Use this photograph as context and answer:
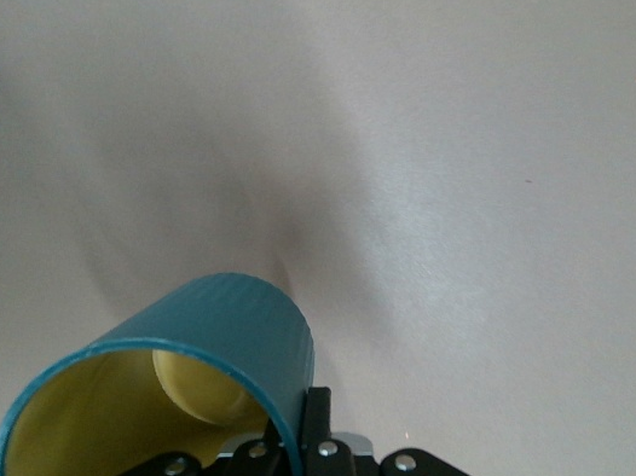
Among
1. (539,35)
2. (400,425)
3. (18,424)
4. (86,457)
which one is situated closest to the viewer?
(18,424)

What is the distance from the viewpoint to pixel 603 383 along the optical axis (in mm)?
248

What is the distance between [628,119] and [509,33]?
2.95 inches

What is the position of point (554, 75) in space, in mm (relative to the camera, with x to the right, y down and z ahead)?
(118, -81, 229)

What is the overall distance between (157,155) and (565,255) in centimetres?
21.7

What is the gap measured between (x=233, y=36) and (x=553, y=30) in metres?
0.158

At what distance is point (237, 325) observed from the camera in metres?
0.142

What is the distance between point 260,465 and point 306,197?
5.89 inches

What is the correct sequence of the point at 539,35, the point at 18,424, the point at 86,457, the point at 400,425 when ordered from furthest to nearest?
the point at 400,425 → the point at 539,35 → the point at 86,457 → the point at 18,424

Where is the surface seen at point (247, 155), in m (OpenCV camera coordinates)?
(-0.036, -0.042, 0.239)

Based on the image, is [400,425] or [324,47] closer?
[324,47]

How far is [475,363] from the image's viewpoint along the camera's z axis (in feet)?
0.815

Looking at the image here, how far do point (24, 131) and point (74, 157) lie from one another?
2.8 centimetres

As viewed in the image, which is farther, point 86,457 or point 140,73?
point 140,73

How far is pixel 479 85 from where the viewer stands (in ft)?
0.758

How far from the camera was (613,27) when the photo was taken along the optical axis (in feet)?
0.740

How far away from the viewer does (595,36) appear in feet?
0.742

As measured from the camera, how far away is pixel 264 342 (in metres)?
0.143

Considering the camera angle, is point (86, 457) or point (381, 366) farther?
point (381, 366)

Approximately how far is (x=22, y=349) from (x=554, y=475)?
0.989 ft

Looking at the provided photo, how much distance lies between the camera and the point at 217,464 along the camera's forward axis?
0.120 meters

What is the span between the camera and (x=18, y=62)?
0.237m

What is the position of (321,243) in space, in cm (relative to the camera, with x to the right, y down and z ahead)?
(0.2, 0.3, 24.3)
